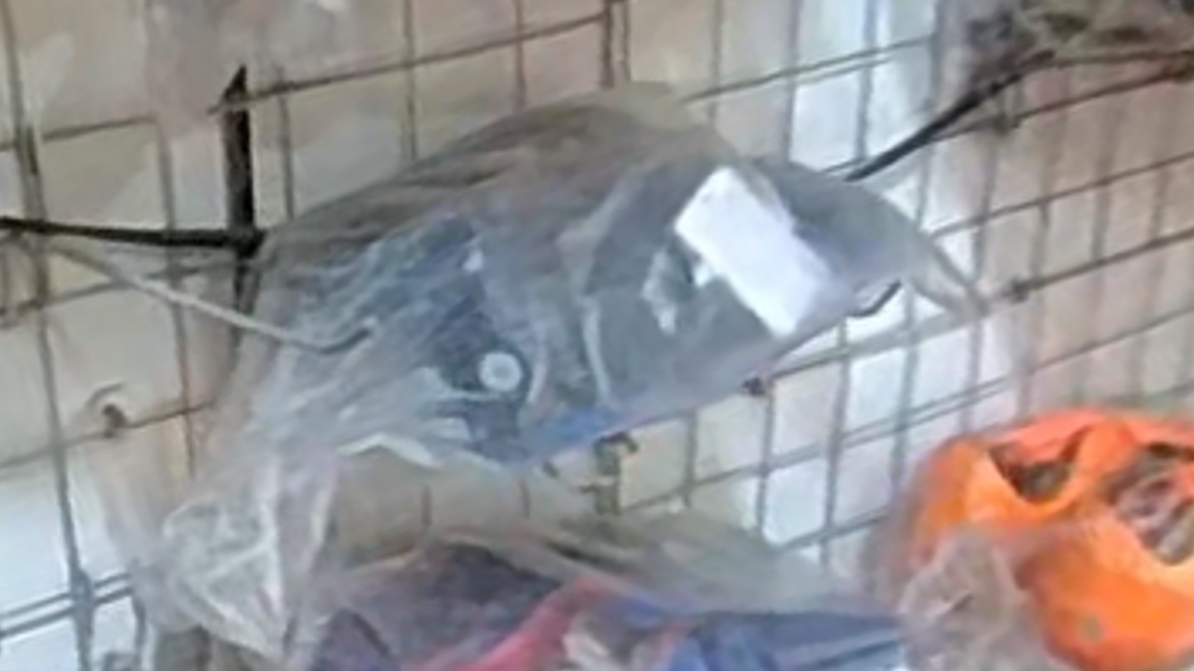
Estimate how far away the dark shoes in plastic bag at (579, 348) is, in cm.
67.2
